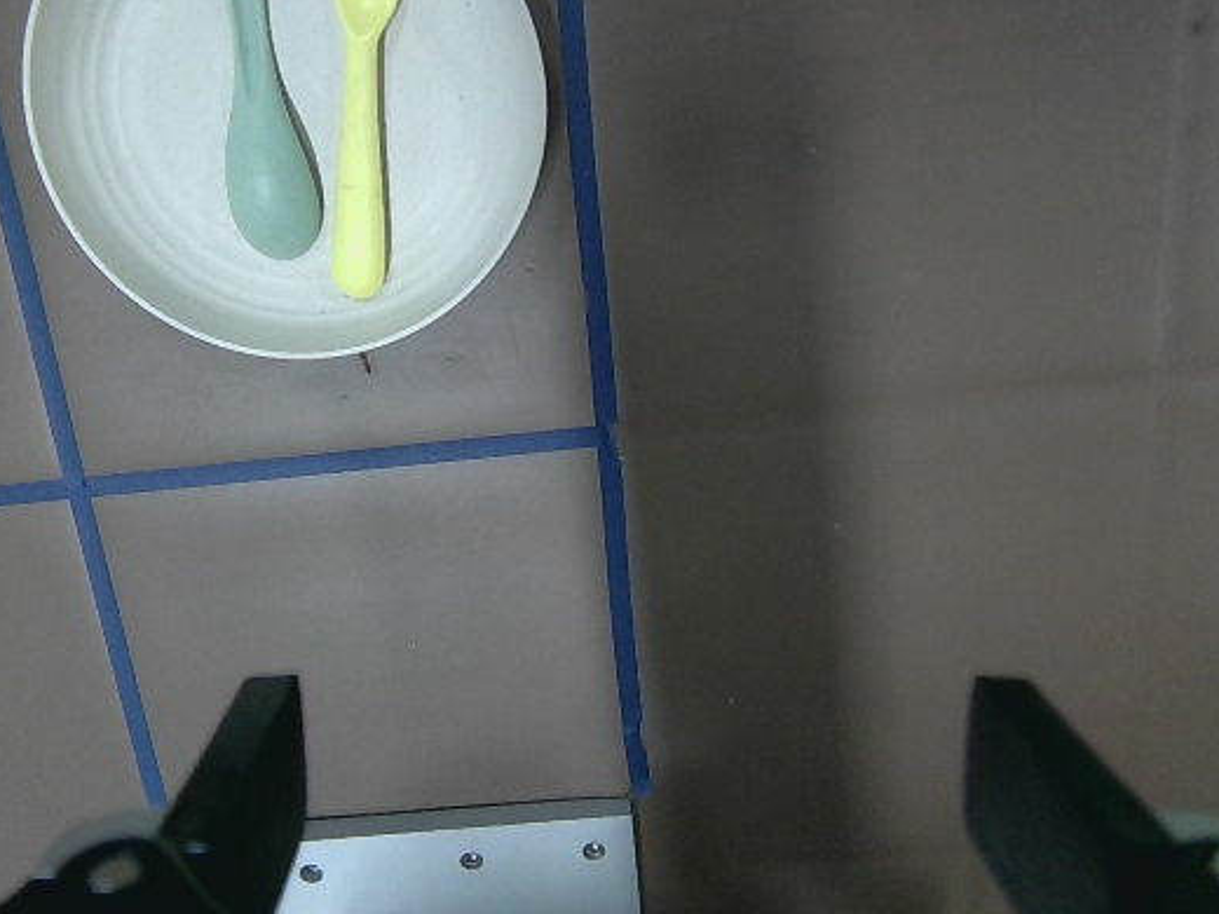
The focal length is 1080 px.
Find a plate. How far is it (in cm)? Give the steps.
Position in the image: (127, 69)
Endpoints: (24, 91), (545, 91)
Size in pixels = 545 - 24 = 521 px
Real size ≈ 20.1 cm
Depth = focal length × real size / size in pixels = 1080 × 20.1 / 521 = 41.7 cm
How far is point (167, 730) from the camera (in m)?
0.522
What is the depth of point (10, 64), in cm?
43.6
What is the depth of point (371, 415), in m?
0.477
